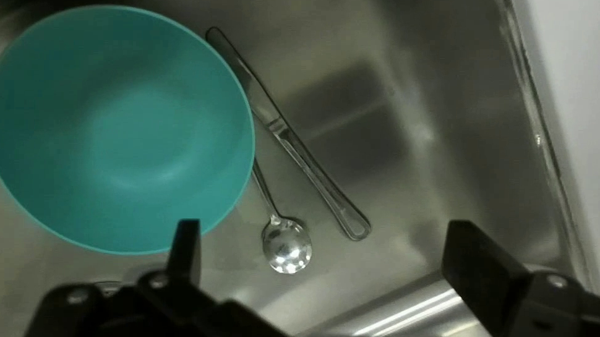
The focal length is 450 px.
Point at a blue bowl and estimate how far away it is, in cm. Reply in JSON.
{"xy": [117, 127], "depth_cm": 36.0}
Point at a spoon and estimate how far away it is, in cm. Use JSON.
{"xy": [285, 237], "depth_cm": 39.5}
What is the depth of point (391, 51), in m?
0.334
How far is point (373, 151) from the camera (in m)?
0.376
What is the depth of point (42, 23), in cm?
25.3
